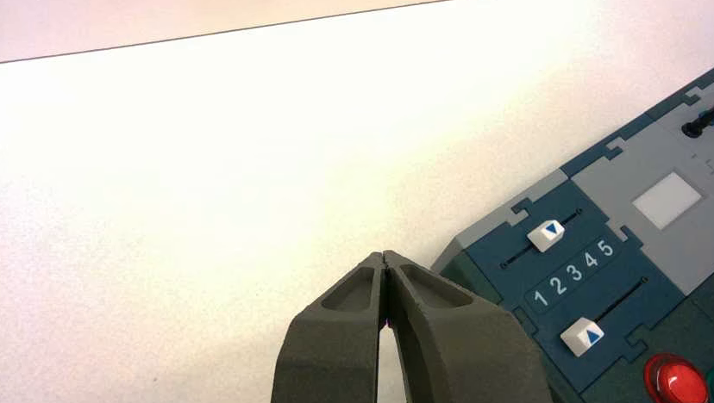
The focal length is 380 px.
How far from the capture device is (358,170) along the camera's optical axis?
28.8cm

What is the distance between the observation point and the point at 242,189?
0.274 m

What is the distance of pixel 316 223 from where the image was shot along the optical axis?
26.6 cm

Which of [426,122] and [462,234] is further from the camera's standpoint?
[426,122]

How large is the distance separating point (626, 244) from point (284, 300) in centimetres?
22.9

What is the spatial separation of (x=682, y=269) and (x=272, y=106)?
0.316 m

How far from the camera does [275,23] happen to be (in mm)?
360

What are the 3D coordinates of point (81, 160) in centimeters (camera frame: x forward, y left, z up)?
(27.9, 20.6, 3.1)

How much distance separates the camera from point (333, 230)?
0.867 feet

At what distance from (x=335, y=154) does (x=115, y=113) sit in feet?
0.593

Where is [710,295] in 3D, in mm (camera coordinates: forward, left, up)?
(233, -224, -60)

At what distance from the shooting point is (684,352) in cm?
21.6

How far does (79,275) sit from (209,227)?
0.279ft

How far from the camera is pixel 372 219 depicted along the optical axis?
0.270m

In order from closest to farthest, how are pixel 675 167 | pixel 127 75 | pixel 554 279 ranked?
pixel 554 279, pixel 675 167, pixel 127 75

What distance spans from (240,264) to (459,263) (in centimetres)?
14.4

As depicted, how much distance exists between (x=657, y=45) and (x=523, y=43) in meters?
0.148

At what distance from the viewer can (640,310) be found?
22.6 cm

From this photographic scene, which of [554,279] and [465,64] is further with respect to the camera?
[465,64]

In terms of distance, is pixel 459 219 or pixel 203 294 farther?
pixel 459 219

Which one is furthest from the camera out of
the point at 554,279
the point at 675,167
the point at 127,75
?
the point at 127,75

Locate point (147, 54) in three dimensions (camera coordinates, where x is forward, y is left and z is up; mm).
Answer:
(329, 185, 130)

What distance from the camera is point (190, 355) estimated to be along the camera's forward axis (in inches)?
8.83
